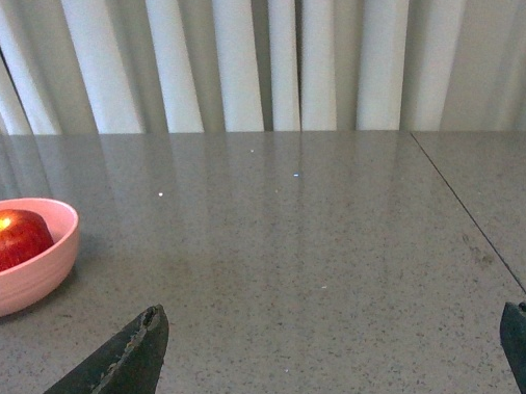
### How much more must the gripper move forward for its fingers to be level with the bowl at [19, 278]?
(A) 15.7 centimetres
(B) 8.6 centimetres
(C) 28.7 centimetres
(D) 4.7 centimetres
(A) 15.7 centimetres

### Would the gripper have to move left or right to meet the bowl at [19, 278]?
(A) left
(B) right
(A) left

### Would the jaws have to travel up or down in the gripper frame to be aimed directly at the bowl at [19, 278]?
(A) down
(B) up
(A) down

